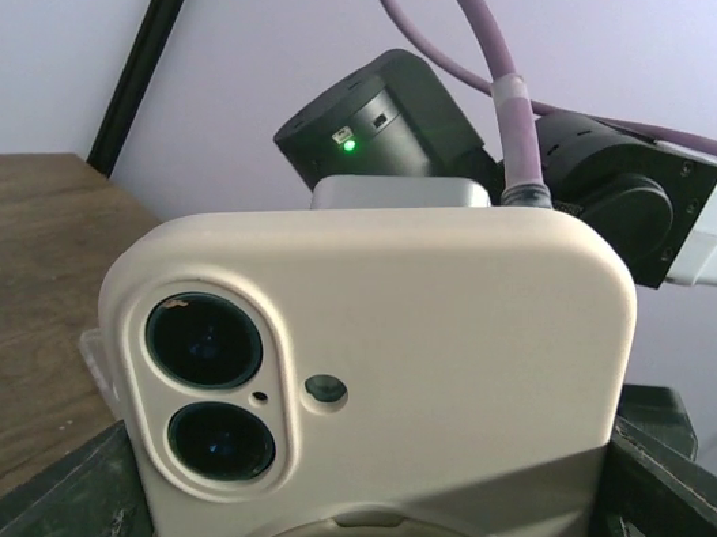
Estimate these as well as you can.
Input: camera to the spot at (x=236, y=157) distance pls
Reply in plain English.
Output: The range from the camera to the spot at (x=236, y=157) is 0.78 m.
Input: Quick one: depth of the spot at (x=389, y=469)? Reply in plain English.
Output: The camera's distance to the spot at (x=389, y=469) comes out to 0.09 m.
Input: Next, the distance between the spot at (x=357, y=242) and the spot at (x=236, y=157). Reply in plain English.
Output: From the spot at (x=357, y=242) to the spot at (x=236, y=157) it is 0.75 m.
